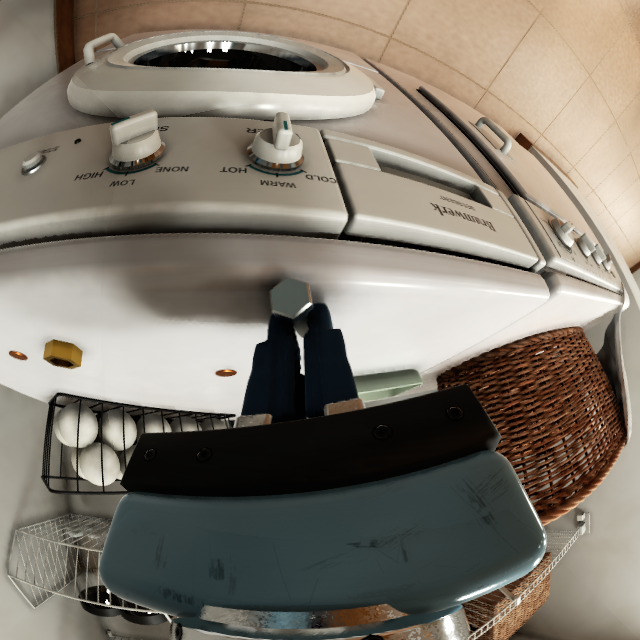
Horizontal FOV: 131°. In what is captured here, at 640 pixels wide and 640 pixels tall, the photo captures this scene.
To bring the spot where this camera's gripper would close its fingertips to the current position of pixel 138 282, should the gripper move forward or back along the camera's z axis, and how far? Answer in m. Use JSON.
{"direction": "back", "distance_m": 0.045}

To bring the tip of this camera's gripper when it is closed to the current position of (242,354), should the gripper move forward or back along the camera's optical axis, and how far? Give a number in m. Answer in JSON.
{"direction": "forward", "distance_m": 0.057}

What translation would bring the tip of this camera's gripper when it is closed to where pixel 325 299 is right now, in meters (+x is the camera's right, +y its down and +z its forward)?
(0.012, -0.016, -0.003)

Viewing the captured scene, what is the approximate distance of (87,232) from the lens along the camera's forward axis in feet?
0.36

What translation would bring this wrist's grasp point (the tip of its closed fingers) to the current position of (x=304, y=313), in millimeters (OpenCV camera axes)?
(2, -8, -33)

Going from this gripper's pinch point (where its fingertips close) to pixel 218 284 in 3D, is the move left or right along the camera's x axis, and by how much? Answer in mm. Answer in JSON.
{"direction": "left", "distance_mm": 38}

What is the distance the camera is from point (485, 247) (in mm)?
190

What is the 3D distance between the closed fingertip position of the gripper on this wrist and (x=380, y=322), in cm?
6.6

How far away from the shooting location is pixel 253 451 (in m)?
0.06

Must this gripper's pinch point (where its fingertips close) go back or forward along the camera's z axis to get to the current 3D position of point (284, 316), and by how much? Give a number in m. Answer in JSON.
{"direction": "back", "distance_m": 0.035}

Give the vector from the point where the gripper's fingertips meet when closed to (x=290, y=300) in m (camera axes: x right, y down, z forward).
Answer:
(-0.004, -0.013, -0.035)

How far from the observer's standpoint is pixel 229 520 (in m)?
0.04

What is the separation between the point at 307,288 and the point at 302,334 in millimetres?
45

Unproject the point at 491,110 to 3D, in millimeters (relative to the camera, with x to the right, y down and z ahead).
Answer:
(715, -873, 777)

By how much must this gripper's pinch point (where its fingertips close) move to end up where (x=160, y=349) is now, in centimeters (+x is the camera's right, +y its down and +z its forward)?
(-10.5, 1.6, 2.3)

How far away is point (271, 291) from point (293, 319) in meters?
0.02

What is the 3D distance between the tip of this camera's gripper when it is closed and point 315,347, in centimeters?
4.4

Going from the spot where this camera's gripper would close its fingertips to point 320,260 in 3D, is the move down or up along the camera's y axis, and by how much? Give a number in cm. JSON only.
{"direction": "up", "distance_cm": 3.5}

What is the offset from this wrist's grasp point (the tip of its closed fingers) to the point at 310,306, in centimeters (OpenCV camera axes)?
(0.5, -1.1, -3.4)
